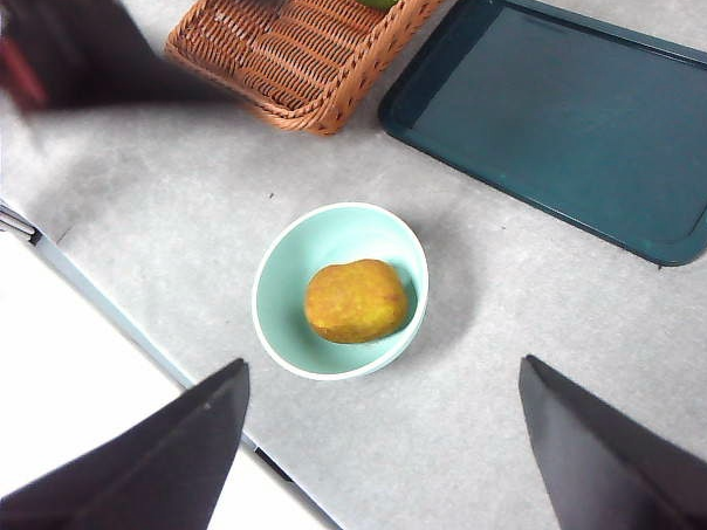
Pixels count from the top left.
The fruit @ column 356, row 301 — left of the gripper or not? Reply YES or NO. YES
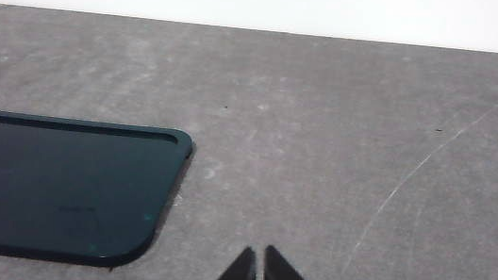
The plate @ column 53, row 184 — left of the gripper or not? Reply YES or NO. YES
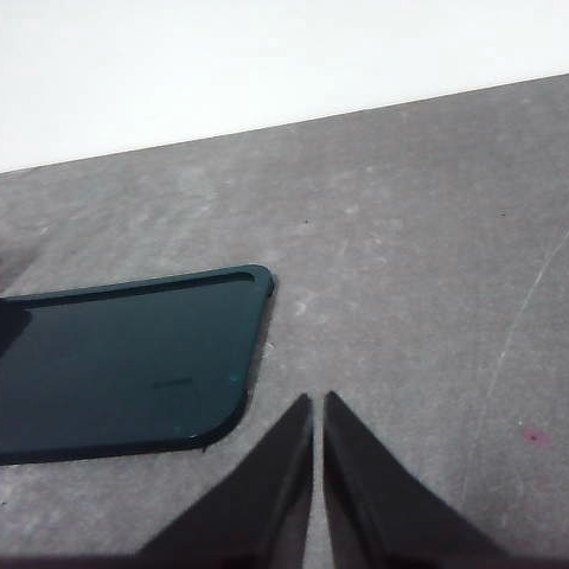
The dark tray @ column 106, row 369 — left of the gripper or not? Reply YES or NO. YES
